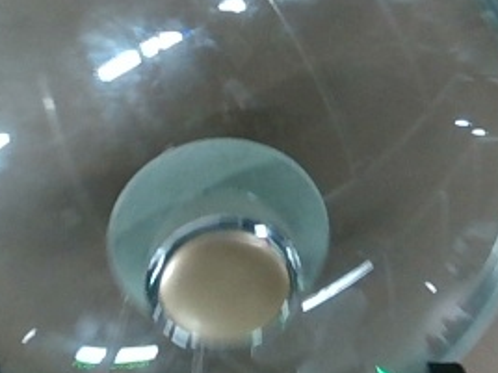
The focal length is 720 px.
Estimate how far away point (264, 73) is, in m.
0.25
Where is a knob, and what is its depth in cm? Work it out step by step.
Pixel: (223, 282)
Edge pixels: (151, 311), (289, 157)
Apparent size = √((289 − 151)² + (311 − 157)²) = 207 px
Actual size ≈ 6.7 cm
Depth = focal length × actual size ÷ apparent size = 720 × 6.7 ÷ 207 = 23.3 cm
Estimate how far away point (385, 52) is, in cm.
25.0
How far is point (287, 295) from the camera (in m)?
0.22
